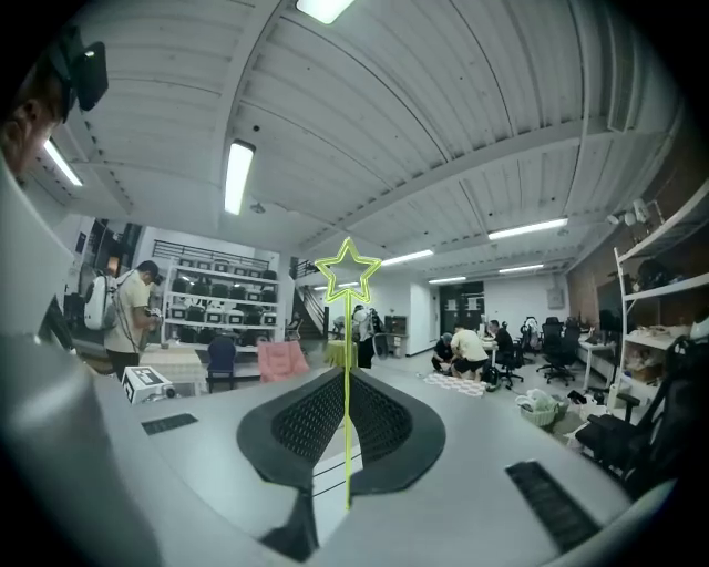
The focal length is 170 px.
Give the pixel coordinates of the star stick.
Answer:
[348, 332]

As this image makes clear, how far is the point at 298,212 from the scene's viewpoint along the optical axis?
2.137 m

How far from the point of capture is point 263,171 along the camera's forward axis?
5.459ft

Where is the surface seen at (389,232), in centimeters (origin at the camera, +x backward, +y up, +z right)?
(-313.5, 100.6, 72.4)

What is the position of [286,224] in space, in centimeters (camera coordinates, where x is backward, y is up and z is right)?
(-293.3, 111.7, -122.5)

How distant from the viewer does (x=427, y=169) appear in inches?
62.90

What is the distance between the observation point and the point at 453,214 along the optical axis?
7.724 feet

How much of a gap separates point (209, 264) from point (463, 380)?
13.382 ft

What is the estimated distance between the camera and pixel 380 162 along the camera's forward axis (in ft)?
5.176

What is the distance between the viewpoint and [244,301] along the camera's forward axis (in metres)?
2.713

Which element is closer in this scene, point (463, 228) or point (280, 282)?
point (463, 228)

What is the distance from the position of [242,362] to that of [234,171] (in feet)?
11.035

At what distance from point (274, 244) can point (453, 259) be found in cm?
469.9

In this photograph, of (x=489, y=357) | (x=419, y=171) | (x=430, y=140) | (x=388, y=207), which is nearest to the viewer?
(x=430, y=140)

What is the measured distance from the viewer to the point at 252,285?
304.8 cm

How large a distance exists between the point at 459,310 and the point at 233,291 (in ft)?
20.442

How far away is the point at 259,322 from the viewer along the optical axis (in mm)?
2854

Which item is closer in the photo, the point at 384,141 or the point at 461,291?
the point at 384,141
